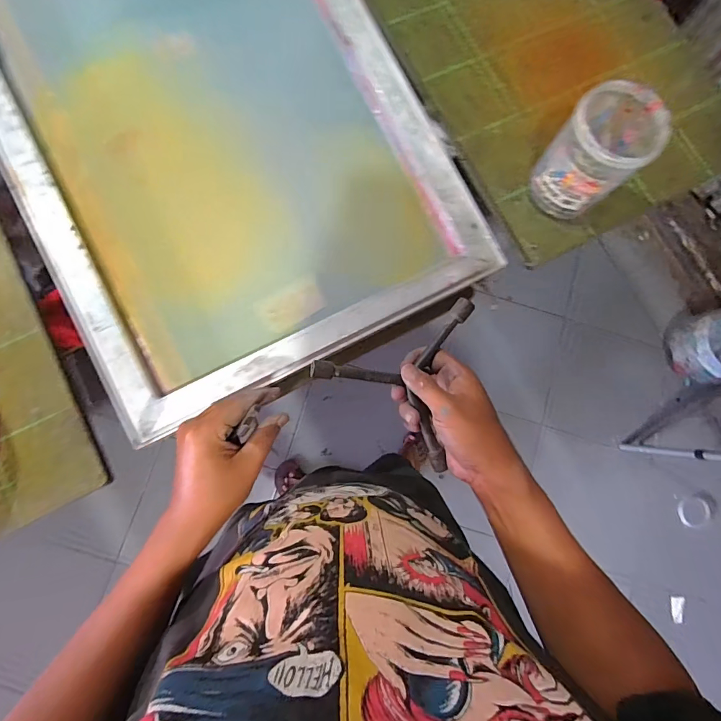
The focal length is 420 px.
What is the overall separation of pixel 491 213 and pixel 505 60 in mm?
232

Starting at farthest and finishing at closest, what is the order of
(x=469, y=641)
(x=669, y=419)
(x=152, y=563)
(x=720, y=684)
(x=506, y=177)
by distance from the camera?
(x=669, y=419), (x=720, y=684), (x=506, y=177), (x=152, y=563), (x=469, y=641)

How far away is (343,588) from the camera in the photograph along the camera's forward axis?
27.9cm

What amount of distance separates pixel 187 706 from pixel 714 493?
175.5 centimetres

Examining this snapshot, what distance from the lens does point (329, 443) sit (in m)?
1.377

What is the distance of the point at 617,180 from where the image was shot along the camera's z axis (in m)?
0.469

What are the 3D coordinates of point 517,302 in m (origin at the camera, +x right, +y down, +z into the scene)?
(0.560, -0.206, 1.484)

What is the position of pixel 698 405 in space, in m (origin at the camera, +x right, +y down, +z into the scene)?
(1.212, 0.161, 1.496)

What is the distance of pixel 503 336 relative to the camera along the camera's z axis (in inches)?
59.90

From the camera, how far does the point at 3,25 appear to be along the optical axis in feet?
1.653

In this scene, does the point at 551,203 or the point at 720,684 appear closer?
the point at 551,203

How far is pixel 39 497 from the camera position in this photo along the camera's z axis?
466mm

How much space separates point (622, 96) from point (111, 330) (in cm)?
62.3

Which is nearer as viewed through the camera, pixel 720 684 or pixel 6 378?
pixel 6 378

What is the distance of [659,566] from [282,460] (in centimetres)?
127.3

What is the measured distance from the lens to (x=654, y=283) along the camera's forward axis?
159.3cm

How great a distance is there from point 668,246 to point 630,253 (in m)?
0.117

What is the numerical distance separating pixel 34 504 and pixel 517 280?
1440mm

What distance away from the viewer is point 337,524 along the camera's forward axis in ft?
1.116

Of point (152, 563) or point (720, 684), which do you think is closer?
point (152, 563)

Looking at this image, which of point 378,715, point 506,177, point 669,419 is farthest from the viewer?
point 669,419

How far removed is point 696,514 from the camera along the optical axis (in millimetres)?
1383

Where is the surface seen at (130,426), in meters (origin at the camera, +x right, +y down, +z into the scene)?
(-0.252, 0.072, 0.456)
